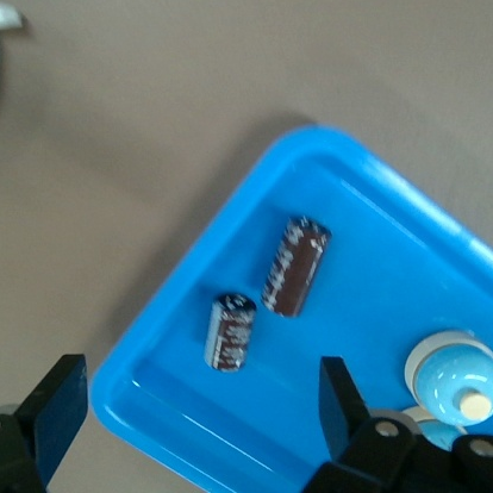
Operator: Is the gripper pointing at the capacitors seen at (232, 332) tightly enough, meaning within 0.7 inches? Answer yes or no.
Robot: No.
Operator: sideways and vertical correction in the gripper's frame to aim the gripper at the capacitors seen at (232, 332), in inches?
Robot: 0.4 right, then 1.2 down
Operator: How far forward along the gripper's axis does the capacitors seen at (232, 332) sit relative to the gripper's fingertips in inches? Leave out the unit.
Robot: 5.7
